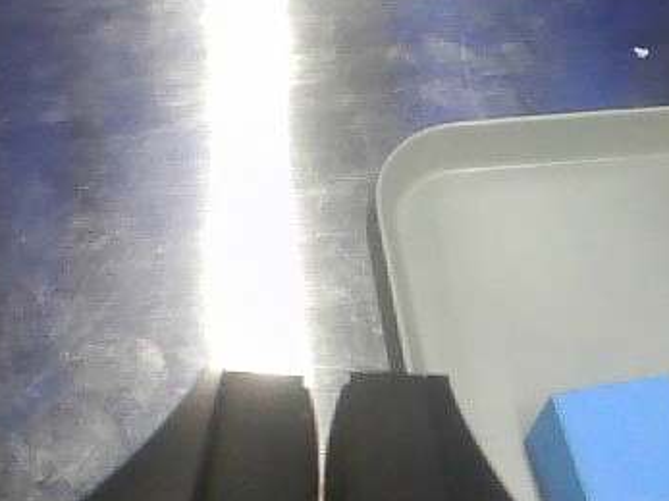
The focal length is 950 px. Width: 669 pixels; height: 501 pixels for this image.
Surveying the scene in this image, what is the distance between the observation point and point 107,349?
0.980 ft

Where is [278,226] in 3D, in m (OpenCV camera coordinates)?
(-0.019, -0.008, 0.327)

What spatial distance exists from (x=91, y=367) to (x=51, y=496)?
0.041m

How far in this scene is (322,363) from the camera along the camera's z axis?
11.93 inches

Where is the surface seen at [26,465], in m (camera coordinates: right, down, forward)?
(-0.090, 0.063, 0.278)

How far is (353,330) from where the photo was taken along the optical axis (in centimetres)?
31.0

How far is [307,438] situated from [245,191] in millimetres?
235

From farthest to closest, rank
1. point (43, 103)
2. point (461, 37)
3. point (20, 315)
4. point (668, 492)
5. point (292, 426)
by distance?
point (461, 37) > point (43, 103) > point (20, 315) > point (668, 492) > point (292, 426)

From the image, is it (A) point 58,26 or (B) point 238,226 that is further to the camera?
(A) point 58,26

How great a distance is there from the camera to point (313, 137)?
1.138 ft

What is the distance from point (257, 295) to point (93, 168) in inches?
3.02

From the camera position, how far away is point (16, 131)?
1.109ft

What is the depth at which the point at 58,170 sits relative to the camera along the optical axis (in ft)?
1.086

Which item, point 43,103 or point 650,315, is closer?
point 650,315

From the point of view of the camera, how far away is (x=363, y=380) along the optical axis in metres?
0.112

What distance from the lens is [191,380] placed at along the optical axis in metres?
0.296

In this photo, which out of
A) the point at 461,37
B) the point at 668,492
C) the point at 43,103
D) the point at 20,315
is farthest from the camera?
the point at 461,37

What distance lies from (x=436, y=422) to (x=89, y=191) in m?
0.246

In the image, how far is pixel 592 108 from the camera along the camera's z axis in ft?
1.194

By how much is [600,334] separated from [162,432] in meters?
0.235

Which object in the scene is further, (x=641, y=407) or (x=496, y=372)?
(x=496, y=372)

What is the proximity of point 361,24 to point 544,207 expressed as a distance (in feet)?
0.349

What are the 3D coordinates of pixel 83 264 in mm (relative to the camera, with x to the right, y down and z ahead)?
(-83, 5, 313)
